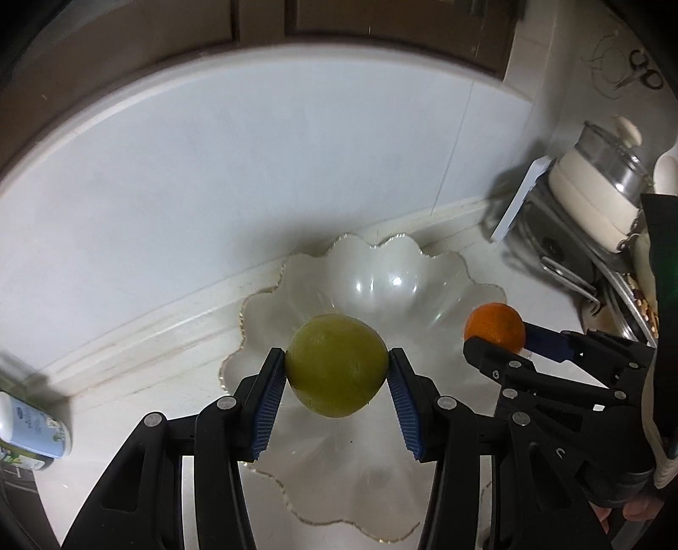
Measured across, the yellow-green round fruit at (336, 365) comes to 42 mm.
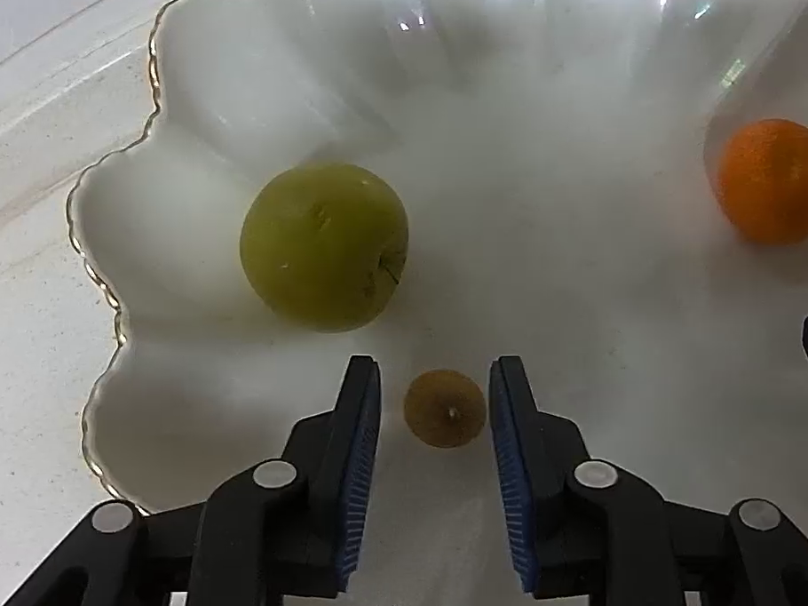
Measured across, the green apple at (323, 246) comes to 46 mm.
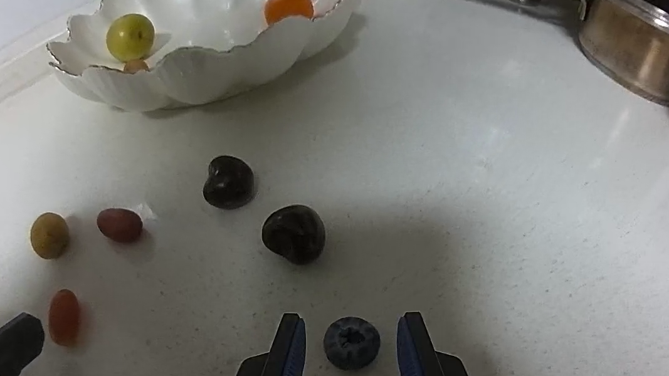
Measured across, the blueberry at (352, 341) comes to 23 mm.
